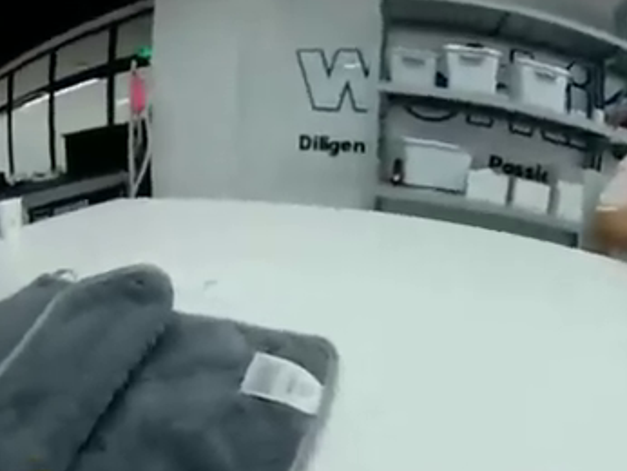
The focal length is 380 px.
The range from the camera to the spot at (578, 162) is 7.2 feet.
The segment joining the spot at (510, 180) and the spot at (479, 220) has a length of 1.3 feet.
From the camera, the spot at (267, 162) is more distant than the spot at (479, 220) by 1.3 feet.
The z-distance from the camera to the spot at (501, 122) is 7.5 feet.
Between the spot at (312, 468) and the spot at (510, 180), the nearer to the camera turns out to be the spot at (312, 468).
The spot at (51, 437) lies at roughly 0.5 feet from the camera.
